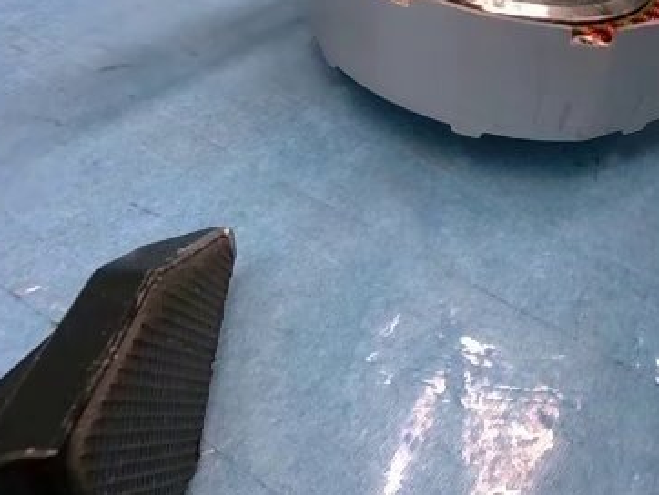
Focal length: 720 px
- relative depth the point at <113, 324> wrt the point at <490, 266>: -4.6 cm
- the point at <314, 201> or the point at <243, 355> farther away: the point at <314, 201>
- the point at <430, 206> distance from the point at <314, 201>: 2.1 cm
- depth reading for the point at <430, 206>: 13.1 cm
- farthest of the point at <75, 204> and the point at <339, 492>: the point at <75, 204>
